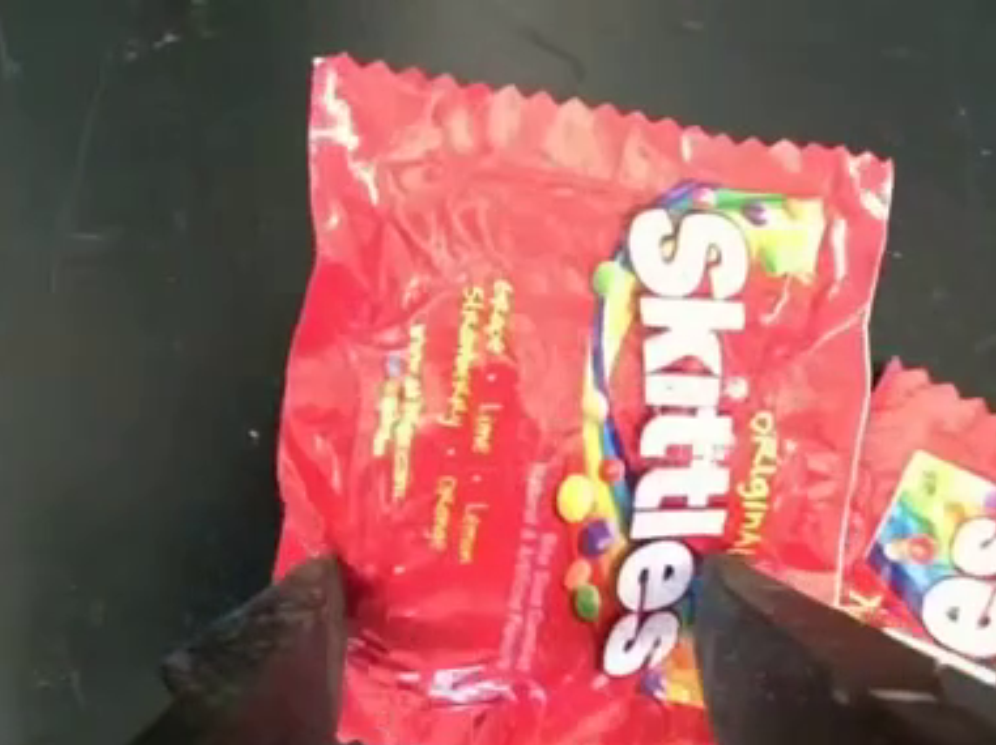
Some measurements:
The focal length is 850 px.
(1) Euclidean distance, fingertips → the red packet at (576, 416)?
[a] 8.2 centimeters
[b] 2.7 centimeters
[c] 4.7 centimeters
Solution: [b] 2.7 centimeters
